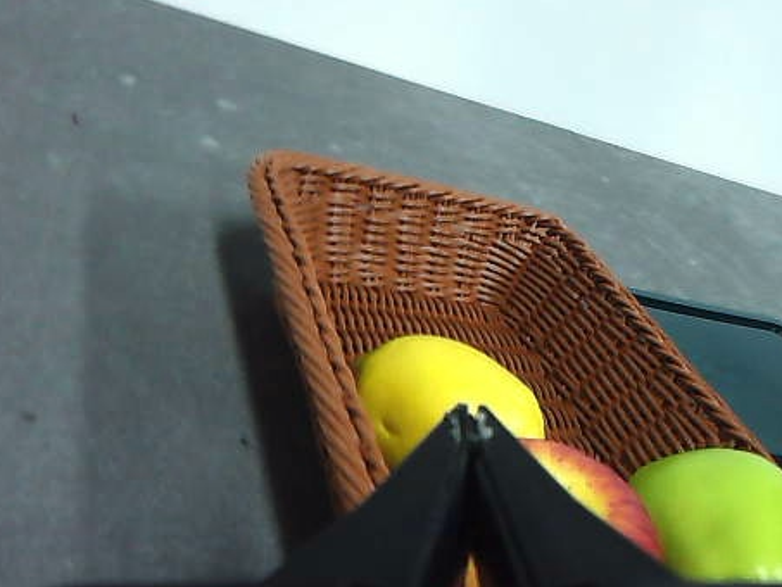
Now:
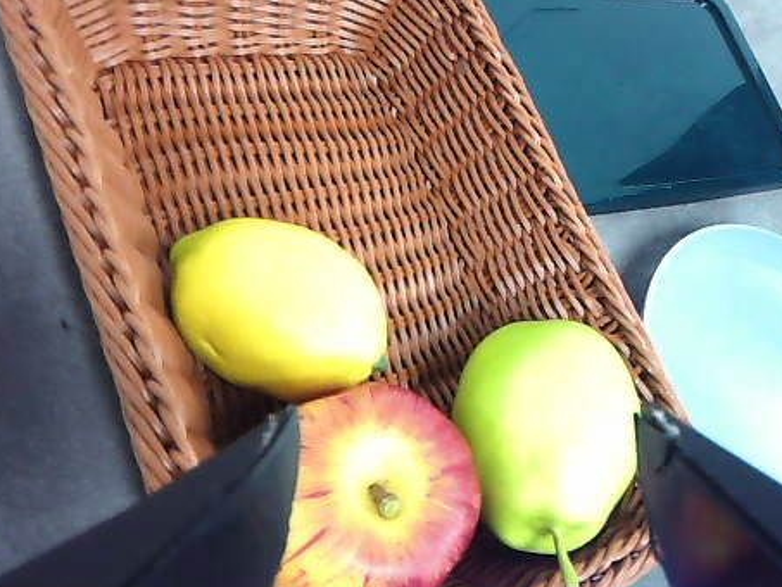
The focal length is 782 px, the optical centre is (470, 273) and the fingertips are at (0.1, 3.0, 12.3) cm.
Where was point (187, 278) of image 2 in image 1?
[374, 369]
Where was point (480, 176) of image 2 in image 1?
[610, 380]
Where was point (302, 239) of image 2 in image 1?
[475, 356]
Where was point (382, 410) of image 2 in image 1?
[557, 452]
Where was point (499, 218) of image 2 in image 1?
[632, 410]
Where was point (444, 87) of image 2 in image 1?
[570, 319]
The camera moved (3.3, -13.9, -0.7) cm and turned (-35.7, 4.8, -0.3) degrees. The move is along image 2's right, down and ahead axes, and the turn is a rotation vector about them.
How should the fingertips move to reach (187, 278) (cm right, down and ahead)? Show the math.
In image 1: (374, 369)
Lens distortion: small
With the camera's turn undone = (374, 369) rotated by (35.7, -4.8, 0.3) degrees = (288, -159)
Shift in y = -159 − 278 = -437 px
Pixels from centre = -159 − 273 = -432 px
Depth = (focal length × move down − pixels from centre × move ahead) / shift = (782 × (-13.9) − (-432) × (-0.7)) / (-437) = (-10869.8 − 302.4) / (-437) = -11172.2 / (-437) = 25.6 cm
Right of the camera = (x − centre x) × depth / focal length = (187 − 470) × 25.6 / 782 = -9.3 cm
Down from the camera = (y − centre y) × depth / focal length = (278 − 273) × 25.6 / 782 = 0.2 cm
From the fingertips = (right, down, depth) − fingertips = (-9.3, 0.2, 25.6) − (0.1, 3.0, 12.3) = (-9.4, -2.8, 13.3) cm
Between the fingers? no
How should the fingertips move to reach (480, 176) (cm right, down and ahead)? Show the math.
In image 1: (610, 380)
Lens distortion: small
With the camera's turn undone = (610, 380) rotated by (35.7, -4.8, 0.3) degrees = (554, -139)
Shift in y = -139 − 176 = -315 px
Pixels from centre = -139 − 273 = -412 px
Depth = (focal length × move down − pixels from centre × move ahead) / shift = (782 × (-13.9) − (-412) × (-0.7)) / (-315) = (-10869.8 − 288.4) / (-315) = -11158.2 / (-315) = 35.4 cm
Right of the camera = (x − centre x) × depth / focal length = (480 − 470) × 35.4 / 782 = 0.5 cm
Down from the camera = (y − centre y) × depth / focal length = (176 − 273) × 35.4 / 782 = -4.4 cm
From the fingertips = (right, down, depth) − fingertips = (0.5, -4.4, 35.4) − (0.1, 3.0, 12.3) = (0.4, -7.4, 23.1) cm
Between the fingers? no
